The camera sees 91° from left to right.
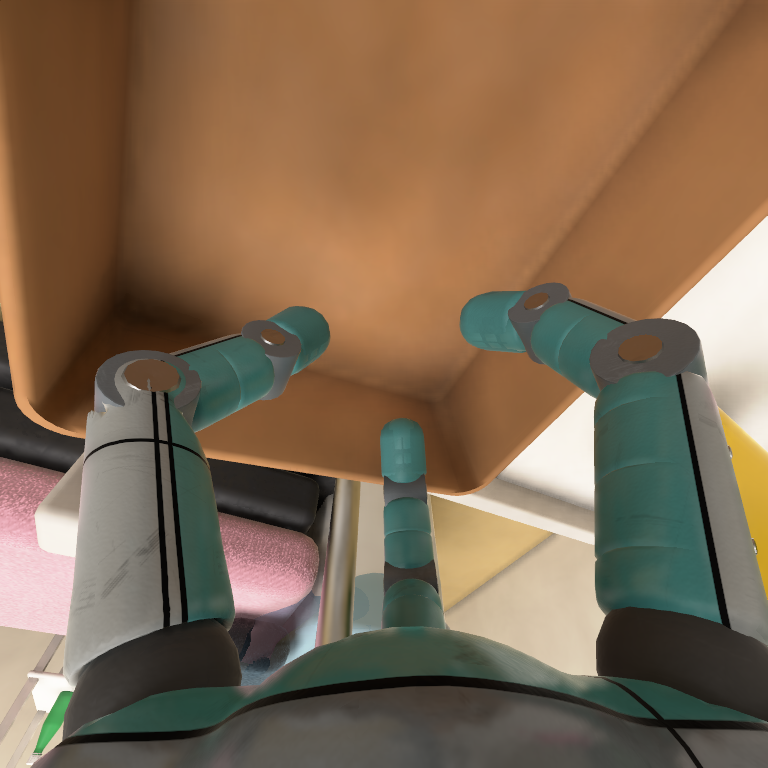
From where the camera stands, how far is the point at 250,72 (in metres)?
0.133

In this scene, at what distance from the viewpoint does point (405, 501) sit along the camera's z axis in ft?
0.457

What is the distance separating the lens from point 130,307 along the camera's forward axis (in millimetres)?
181

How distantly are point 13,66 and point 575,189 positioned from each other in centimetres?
19.6

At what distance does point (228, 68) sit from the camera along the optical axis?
0.430 feet

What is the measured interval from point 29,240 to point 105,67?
0.192 ft

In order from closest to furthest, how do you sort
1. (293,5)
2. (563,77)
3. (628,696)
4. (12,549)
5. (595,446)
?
(628,696), (595,446), (293,5), (563,77), (12,549)

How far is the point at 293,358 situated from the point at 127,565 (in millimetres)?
60

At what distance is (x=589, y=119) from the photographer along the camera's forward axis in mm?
158

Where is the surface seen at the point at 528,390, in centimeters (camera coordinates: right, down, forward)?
(7.1, 0.3, 18.4)

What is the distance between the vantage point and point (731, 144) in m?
0.128

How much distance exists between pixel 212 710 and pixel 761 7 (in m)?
0.240

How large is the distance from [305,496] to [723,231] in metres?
1.061

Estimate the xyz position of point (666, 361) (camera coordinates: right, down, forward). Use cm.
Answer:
(5.0, -0.4, 6.6)

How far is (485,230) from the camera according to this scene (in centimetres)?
18.3

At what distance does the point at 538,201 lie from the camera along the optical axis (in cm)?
17.8

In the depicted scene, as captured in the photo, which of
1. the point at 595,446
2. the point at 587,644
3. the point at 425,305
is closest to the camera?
the point at 595,446

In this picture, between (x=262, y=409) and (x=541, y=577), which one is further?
(x=541, y=577)

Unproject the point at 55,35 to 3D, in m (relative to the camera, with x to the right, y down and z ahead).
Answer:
(-0.075, -0.079, 0.085)

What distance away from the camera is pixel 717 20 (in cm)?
14.1

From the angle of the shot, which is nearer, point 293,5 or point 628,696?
point 628,696

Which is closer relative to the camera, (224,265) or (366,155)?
(366,155)

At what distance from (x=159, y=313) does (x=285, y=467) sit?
10.2 centimetres
